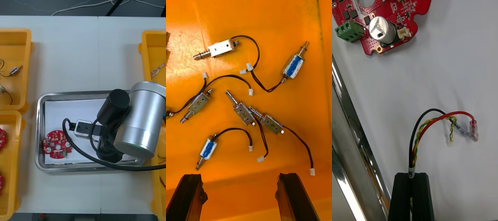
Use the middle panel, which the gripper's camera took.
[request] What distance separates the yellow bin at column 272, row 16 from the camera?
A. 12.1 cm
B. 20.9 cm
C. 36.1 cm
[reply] B
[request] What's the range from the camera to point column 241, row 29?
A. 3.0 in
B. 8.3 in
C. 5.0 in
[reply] B
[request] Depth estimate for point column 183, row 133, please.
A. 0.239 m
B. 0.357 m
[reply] A
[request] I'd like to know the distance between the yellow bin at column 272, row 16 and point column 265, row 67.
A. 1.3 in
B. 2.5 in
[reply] B
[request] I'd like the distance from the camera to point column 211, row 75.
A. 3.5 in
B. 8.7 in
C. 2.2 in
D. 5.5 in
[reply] B
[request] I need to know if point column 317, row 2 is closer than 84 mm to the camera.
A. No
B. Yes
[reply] A
